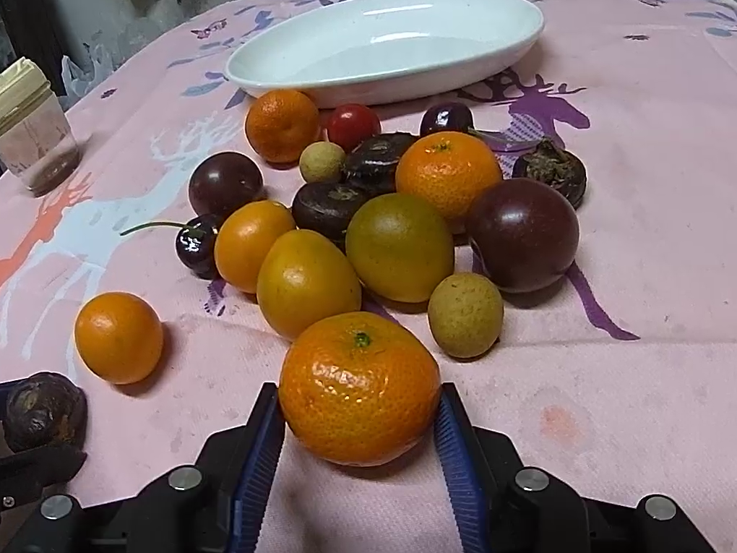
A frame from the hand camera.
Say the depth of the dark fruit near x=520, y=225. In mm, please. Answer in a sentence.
The camera is separated from the dark fruit near x=520, y=225 by 139 mm.
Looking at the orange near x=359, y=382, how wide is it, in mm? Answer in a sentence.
Side to side, the width of the orange near x=359, y=382 is about 41 mm.
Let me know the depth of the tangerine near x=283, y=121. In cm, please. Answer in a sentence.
The camera sees the tangerine near x=283, y=121 at a depth of 23.5 cm.
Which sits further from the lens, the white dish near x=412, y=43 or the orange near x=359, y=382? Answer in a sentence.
Between the orange near x=359, y=382 and the white dish near x=412, y=43, the more distant from the lens is the white dish.
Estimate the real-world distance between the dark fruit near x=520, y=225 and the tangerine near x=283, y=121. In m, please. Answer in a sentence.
The Euclidean distance from the dark fruit near x=520, y=225 to the tangerine near x=283, y=121 measures 0.153 m.
